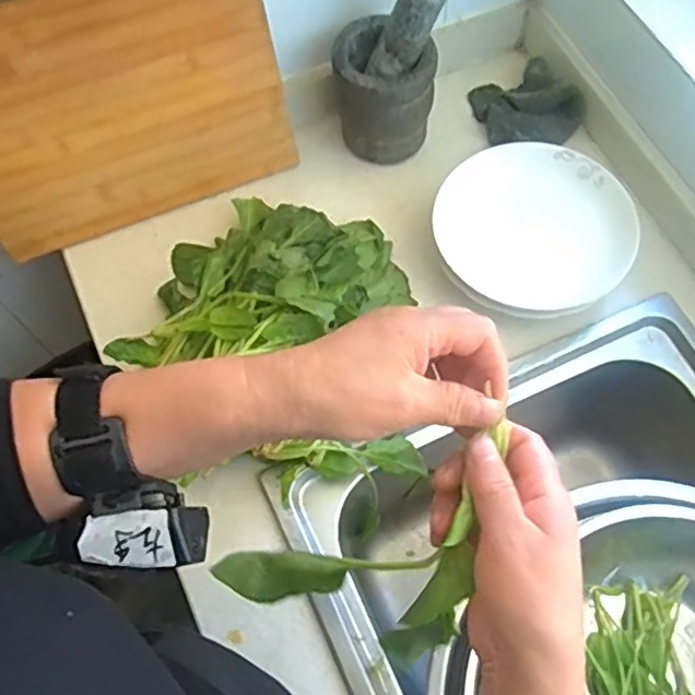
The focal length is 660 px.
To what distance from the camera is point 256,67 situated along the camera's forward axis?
2.248 feet

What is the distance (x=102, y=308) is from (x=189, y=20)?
27.8 cm

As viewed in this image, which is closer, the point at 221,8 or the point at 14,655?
the point at 14,655

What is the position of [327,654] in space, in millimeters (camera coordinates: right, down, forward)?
(-17, 253, 524)

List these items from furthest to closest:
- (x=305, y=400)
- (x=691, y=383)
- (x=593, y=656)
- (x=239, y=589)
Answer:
1. (x=691, y=383)
2. (x=593, y=656)
3. (x=239, y=589)
4. (x=305, y=400)

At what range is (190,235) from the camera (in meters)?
0.726

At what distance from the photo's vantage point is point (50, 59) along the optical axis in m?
0.611

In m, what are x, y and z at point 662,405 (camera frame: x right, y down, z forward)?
(0.360, 0.067, 0.725)

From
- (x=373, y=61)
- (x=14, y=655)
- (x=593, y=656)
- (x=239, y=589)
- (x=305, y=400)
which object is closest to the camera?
(x=14, y=655)

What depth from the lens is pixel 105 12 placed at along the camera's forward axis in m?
0.603

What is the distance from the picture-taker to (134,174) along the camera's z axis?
70.4 cm

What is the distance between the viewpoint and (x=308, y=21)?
71.8 cm

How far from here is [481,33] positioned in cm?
81.9

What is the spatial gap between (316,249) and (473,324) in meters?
0.325

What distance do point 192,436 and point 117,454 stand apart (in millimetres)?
35

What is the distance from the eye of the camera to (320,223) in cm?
65.1

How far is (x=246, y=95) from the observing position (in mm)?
699

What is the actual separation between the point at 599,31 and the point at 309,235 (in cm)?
44.3

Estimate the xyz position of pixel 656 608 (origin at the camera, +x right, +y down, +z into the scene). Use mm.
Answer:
(284, 240, 567)

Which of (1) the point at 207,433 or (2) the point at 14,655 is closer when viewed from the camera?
(2) the point at 14,655

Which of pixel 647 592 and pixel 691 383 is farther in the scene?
pixel 691 383

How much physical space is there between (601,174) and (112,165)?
1.603 ft

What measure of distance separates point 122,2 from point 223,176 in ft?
0.605
